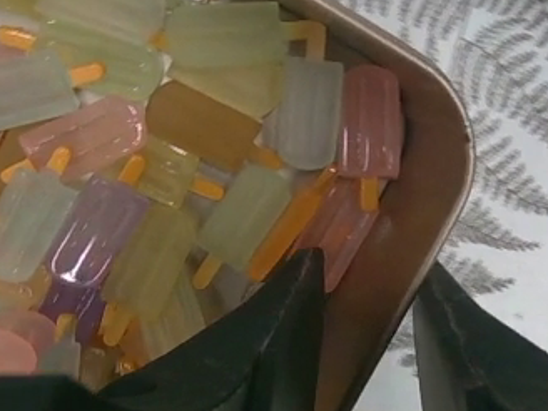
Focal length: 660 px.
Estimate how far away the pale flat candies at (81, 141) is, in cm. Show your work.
Physical size ≈ 2.6 cm
Edges: (35, 166), (143, 109)
Size in pixels = √((143 − 35)² + (166 − 109)²) = 122 px
Distance from the camera = focal length × physical size ÷ size in pixels = 660 × 2.6 ÷ 122 = 14.1 cm
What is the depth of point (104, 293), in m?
0.146
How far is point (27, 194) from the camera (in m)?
0.140
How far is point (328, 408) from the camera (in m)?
0.135
